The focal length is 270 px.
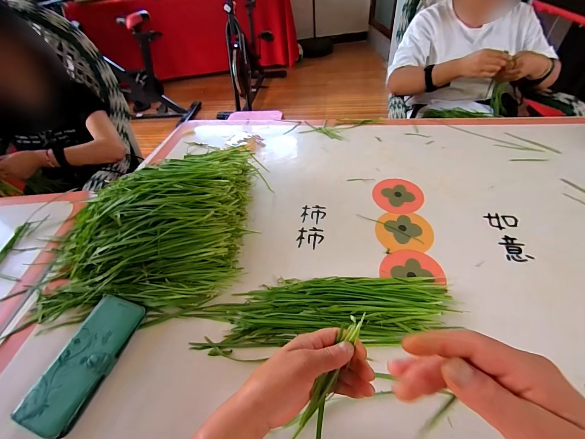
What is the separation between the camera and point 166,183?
448mm

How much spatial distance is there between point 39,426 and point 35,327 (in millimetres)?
154

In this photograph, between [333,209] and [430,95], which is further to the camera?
[430,95]

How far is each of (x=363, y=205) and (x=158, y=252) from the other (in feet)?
1.195

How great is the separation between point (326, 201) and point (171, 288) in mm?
314

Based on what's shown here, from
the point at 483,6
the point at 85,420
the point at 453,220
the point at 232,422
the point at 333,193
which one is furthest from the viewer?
the point at 483,6

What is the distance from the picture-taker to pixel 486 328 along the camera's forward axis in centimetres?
34.6

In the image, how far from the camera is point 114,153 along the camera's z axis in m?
0.891

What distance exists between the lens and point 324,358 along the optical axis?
261mm

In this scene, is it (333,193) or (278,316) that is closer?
(278,316)

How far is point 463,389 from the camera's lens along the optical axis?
0.513 ft

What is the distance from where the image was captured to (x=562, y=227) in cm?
44.3

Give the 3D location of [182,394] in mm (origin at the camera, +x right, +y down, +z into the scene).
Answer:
(-139, 223, 346)

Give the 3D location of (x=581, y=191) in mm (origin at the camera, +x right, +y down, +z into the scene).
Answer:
(524, -51, 488)

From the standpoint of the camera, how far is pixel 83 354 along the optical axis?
1.188 feet

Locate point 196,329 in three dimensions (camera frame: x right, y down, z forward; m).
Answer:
(-0.137, 0.157, 0.389)

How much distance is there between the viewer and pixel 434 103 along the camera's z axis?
1.005m

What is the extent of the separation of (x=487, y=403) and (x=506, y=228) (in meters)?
0.403

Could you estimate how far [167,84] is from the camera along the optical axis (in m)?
2.491

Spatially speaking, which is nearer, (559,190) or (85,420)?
(85,420)

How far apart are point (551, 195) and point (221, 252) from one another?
58.8 centimetres

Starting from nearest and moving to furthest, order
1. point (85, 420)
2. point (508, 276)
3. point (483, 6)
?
point (85, 420) → point (508, 276) → point (483, 6)

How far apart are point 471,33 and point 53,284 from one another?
4.396ft
